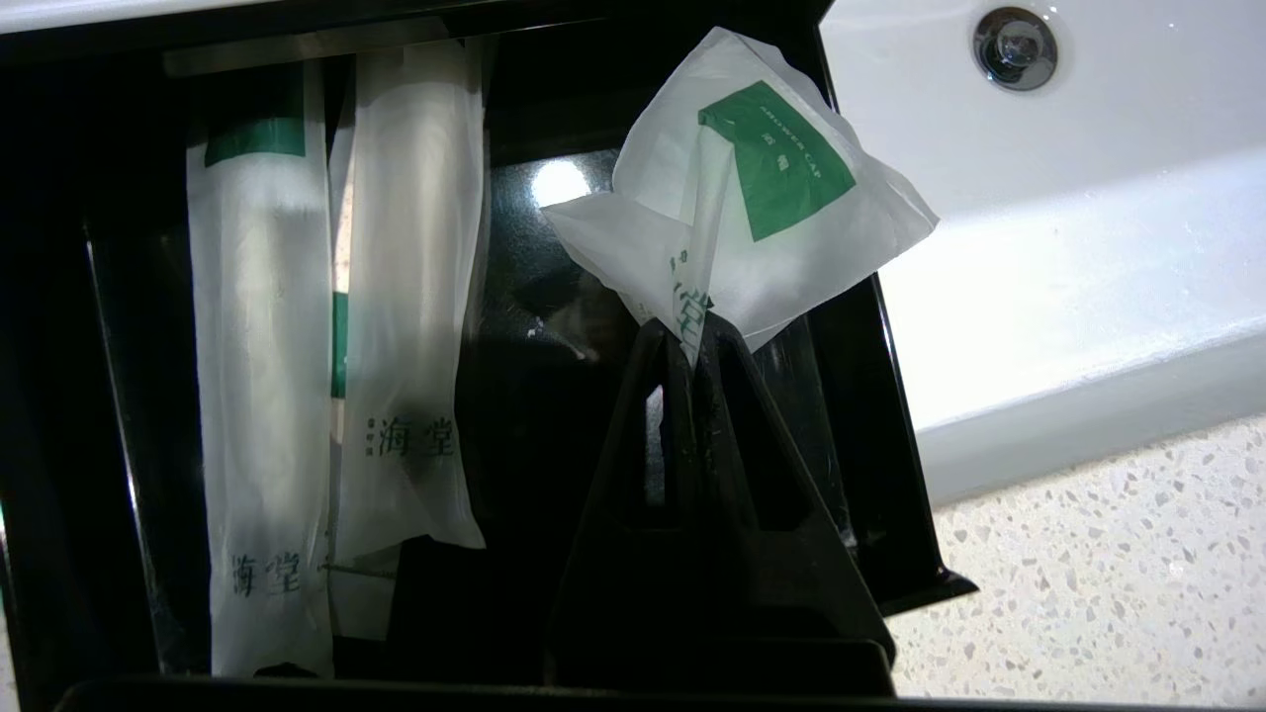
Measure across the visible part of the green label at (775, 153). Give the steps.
Physical span ≈ 3.0 cm
Edges: (743, 89), (808, 217)
Apparent span = √((808 − 743)² + (217 − 89)²) = 144 px
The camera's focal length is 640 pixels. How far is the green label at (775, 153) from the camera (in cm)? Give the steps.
Distance = focal length × physical span / apparent span = 640 × 3.0 / 144 = 13.3 cm
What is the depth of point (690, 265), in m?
0.125
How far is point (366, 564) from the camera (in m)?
0.171
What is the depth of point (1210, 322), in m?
0.369
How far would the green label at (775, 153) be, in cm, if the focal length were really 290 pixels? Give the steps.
Distance = focal length × physical span / apparent span = 290 × 3.0 / 144 = 6.0 cm
